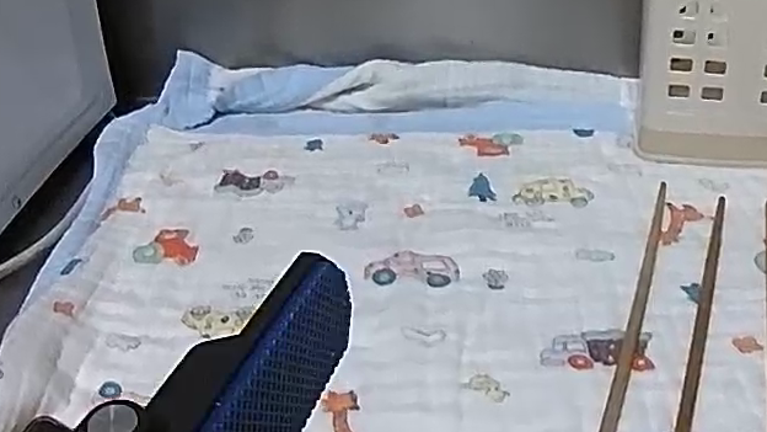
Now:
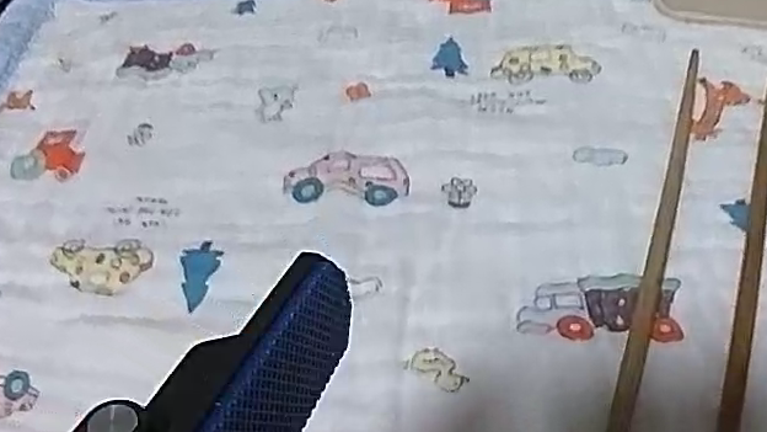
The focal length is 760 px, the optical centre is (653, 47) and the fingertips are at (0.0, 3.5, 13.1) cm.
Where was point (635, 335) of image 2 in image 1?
[621, 367]
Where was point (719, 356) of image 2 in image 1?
[678, 379]
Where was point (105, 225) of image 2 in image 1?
[223, 297]
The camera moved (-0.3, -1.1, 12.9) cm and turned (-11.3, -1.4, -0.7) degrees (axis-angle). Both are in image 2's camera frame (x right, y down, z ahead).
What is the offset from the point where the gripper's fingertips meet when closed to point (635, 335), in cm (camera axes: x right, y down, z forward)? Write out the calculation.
Same point in image 1: (621, 367)
Lens distortion: too large to triangulate
Estimated depth: about 23.4 cm
Right of the camera: about -0.6 cm
Down from the camera: about 9.3 cm
From the fingertips = (right, down, depth) - fingertips = (-0.6, 9.3, 23.4) - (0.0, 3.5, 13.1) = (-0.6, 5.8, 10.3) cm
Between the fingers? no
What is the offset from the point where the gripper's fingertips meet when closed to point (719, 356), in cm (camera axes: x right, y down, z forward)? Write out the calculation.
Same point in image 1: (678, 379)
Lens distortion: too large to triangulate
Estimated depth: about 22.9 cm
Right of the camera: about 2.1 cm
Down from the camera: about 9.9 cm
From the fingertips = (right, down, depth) - fingertips = (2.1, 9.9, 22.9) - (0.0, 3.5, 13.1) = (2.1, 6.4, 9.8) cm
Between the fingers? no
